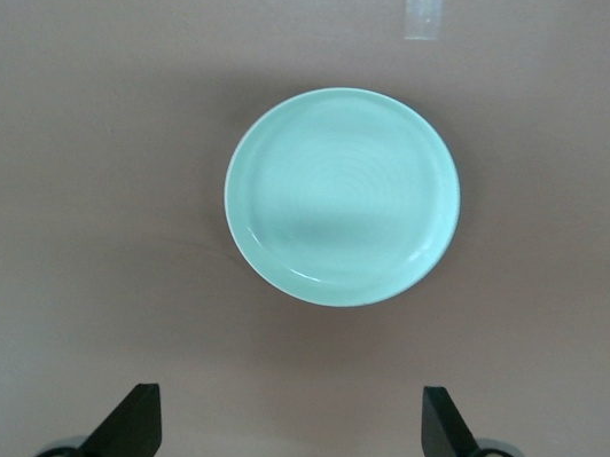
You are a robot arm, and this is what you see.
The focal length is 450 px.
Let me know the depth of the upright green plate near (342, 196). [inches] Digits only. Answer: 14.3
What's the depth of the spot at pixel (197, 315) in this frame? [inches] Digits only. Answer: 16.7
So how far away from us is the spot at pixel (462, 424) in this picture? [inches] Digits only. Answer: 4.8
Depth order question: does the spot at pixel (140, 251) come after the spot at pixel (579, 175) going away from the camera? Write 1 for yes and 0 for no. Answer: 1
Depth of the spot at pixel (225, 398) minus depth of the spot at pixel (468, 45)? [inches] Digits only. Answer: 6.0
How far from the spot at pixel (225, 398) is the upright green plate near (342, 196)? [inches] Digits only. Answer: 10.0
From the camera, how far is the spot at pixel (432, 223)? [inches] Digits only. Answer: 14.1
